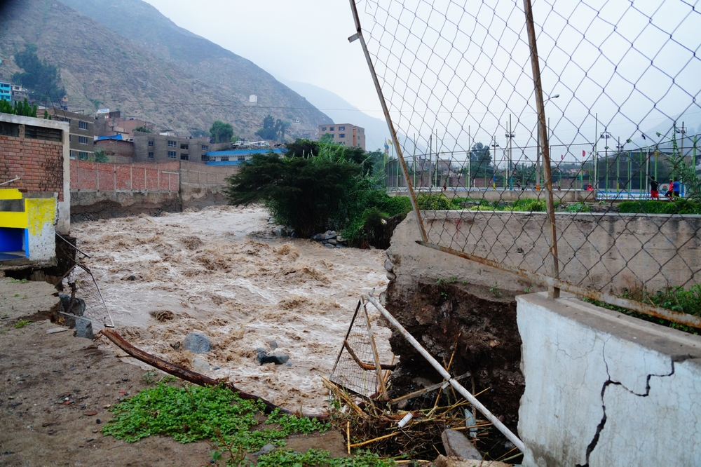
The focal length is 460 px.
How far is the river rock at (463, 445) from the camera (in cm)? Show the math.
Opposite edges: (442, 432), (482, 459)
Actual size ≈ 31.5 cm
Apparent size = √((482 - 442)² + (459 - 432)²) = 48 px
Distance = focal length · actual size / apparent size = 460 · 31.5 / 48 = 301.9 cm
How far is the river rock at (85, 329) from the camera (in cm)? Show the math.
Opposite edges: (84, 318), (84, 338)
Actual size ≈ 27.9 cm
Apparent size = 338 - 318 = 20 px
Distance = focal length · actual size / apparent size = 460 · 27.9 / 20 = 641.7 cm
